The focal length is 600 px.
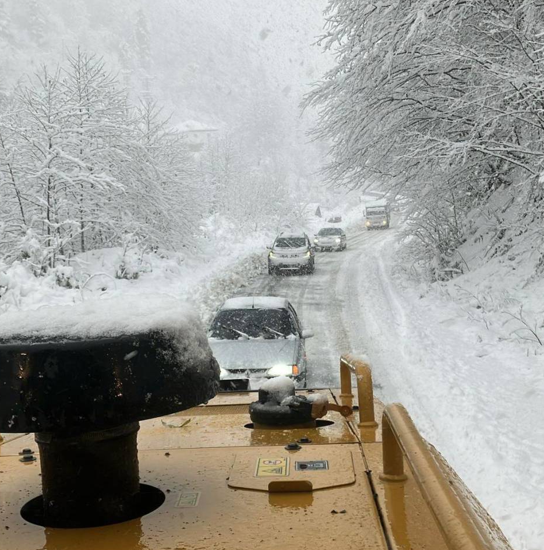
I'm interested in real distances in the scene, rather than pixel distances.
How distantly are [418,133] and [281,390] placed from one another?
11088 millimetres

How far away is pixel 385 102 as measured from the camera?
14.2 metres

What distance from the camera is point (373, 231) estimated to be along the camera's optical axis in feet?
172

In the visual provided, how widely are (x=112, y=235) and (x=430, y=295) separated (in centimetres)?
1270

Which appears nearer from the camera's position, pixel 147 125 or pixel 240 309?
pixel 240 309

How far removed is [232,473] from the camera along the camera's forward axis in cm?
239

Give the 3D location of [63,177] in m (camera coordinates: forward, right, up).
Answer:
(18.01, -6.22, 2.90)

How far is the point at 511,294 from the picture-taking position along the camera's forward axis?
1290 cm

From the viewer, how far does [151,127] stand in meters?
29.4

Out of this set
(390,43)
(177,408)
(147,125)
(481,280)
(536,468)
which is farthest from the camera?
(147,125)

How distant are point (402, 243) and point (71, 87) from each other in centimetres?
1595

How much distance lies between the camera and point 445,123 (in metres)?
14.5

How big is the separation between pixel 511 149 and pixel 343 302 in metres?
7.30

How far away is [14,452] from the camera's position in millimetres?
3025

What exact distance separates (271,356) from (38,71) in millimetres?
20863

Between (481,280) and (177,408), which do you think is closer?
(177,408)

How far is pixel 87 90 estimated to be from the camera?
21794 mm

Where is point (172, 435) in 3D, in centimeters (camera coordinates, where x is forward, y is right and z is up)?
(337, -55, -89)

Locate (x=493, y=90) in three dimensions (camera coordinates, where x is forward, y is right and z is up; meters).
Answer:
(12.17, 4.47, 3.74)

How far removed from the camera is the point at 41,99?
62.2 ft

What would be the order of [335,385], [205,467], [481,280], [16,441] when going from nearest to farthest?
[205,467], [16,441], [335,385], [481,280]

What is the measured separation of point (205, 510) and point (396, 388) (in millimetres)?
7280

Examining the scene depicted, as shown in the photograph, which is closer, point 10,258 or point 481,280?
point 481,280
